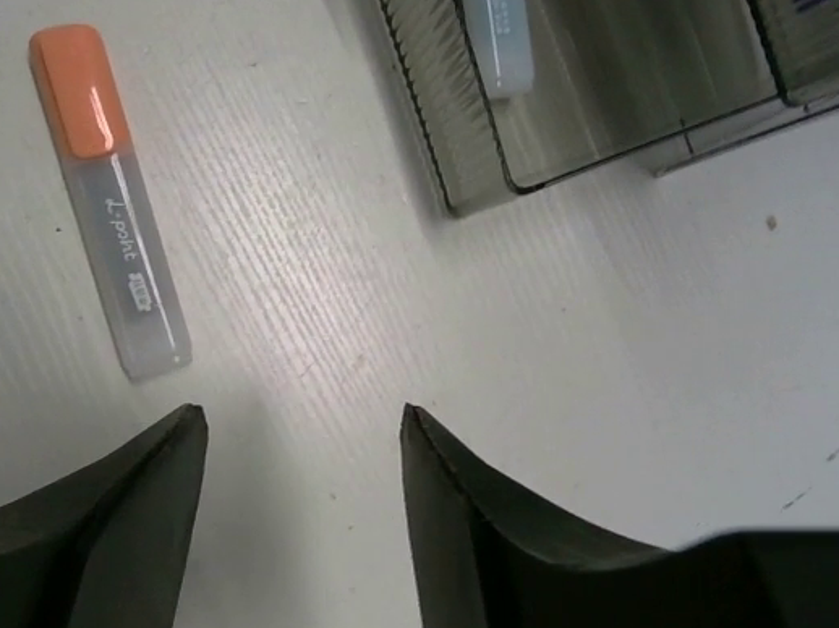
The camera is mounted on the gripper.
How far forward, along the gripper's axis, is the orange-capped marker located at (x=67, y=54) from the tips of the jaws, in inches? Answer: 4.7 in more.
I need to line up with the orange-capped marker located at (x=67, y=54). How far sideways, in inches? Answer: Best guess: 3.1 in left.
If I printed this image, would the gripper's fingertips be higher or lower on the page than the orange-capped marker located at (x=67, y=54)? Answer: In the image, the gripper's fingertips appear lower than the orange-capped marker located at (x=67, y=54).
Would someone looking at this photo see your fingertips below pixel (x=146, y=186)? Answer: Yes.
